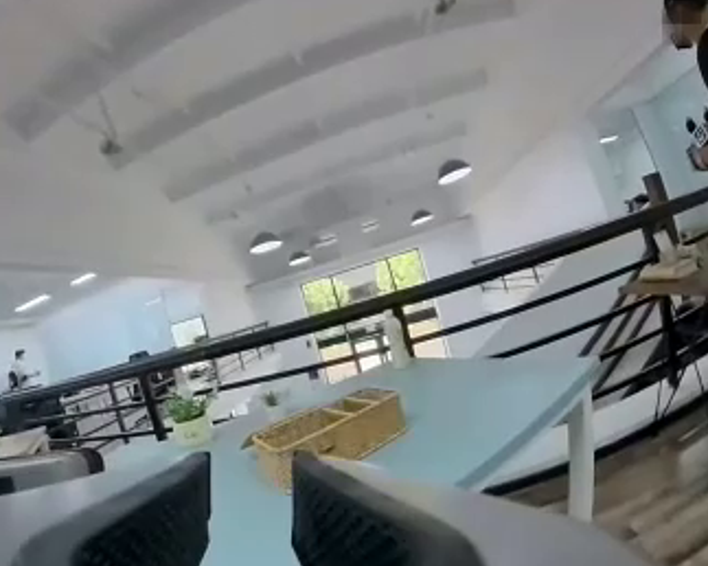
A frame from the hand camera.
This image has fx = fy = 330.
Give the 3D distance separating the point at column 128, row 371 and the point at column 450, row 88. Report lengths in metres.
5.610 metres.
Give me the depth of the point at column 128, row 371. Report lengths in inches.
59.4 inches.
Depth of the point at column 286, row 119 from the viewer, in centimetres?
436.9 centimetres.
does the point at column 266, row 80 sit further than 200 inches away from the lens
No.
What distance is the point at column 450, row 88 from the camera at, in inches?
192.2 inches.
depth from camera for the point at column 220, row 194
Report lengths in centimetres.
534.8 centimetres.
